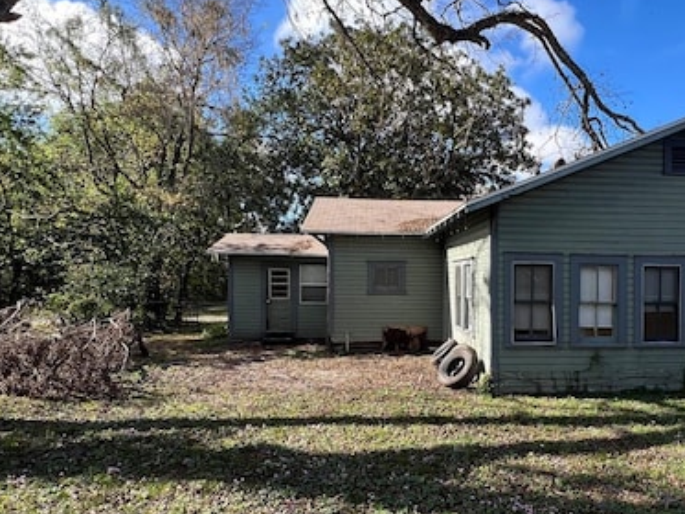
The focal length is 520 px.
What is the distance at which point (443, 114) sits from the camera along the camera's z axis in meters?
26.3

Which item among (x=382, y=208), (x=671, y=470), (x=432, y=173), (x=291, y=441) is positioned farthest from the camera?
(x=432, y=173)

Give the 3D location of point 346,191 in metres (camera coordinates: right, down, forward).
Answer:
(0.40, -3.28, 27.53)

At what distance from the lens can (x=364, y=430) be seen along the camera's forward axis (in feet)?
21.2

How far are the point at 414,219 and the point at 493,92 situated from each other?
609 inches

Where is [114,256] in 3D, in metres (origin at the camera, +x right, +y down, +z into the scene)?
(-6.37, 0.05, 16.47)

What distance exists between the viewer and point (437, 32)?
25.4 feet

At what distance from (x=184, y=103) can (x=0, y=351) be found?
1487cm

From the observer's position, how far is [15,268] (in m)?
18.2

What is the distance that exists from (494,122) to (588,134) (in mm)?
19289

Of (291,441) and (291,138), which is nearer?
(291,441)

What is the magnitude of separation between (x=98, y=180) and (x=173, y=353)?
844cm

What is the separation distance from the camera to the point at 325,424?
22.3 ft

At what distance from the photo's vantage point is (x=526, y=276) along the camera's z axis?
330 inches

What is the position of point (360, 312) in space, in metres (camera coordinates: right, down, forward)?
(0.56, 1.46, 13.50)

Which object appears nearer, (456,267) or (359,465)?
(359,465)

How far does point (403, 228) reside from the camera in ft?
44.0

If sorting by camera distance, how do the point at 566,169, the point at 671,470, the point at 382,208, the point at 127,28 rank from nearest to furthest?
the point at 671,470
the point at 566,169
the point at 382,208
the point at 127,28

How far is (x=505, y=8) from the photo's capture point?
8.04 metres

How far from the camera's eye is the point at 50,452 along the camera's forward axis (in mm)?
6101

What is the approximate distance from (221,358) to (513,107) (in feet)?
69.6

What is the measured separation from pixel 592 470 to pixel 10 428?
22.5 ft

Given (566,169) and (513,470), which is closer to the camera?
(513,470)
